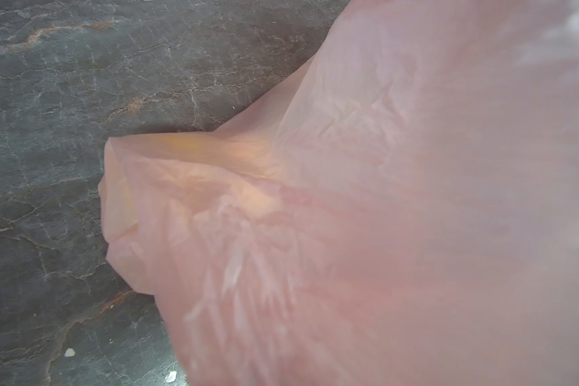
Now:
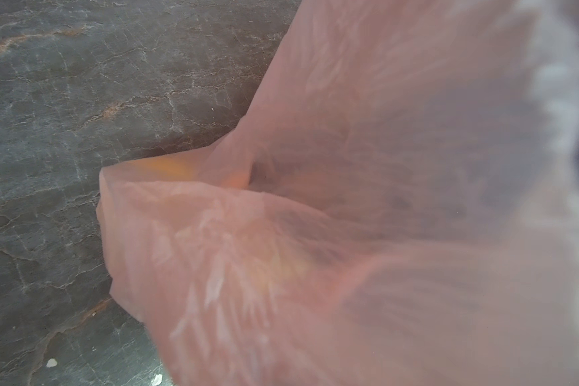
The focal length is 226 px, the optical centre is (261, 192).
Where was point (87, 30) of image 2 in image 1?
[114, 24]
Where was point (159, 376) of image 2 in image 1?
[173, 373]
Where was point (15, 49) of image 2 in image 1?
[45, 40]
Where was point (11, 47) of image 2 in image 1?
[41, 38]
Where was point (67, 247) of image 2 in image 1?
[88, 238]
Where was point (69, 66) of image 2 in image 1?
[96, 59]
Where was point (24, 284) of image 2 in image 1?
[45, 272]
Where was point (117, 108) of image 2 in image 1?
[141, 102]
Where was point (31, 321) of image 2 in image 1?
[52, 309]
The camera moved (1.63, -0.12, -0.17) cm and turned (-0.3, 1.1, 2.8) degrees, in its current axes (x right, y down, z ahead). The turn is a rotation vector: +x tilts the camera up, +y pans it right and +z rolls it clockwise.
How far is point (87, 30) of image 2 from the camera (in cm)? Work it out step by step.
Same point in image 1: (114, 24)
Lens distortion: small, but non-square pixels can throw off triangulation
Depth ≈ 25.7 cm
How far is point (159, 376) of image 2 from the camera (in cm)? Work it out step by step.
Same point in image 1: (173, 373)
Lens distortion: small, but non-square pixels can throw off triangulation
Depth ≈ 19.2 cm
